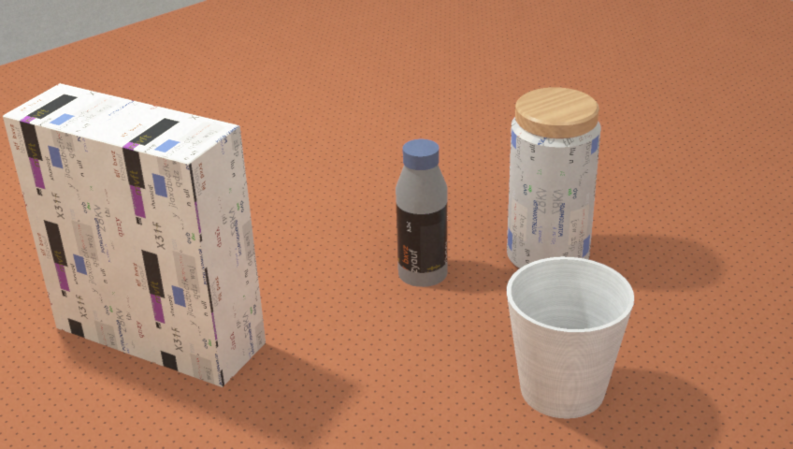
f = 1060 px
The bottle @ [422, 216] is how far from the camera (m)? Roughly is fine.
I'd estimate 0.88 m.
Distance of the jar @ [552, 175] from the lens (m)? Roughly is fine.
It's 0.87 m away.
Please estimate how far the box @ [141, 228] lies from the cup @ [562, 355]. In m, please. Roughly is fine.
They're about 0.31 m apart.
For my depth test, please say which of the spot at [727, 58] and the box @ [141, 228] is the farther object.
I think the spot at [727, 58].
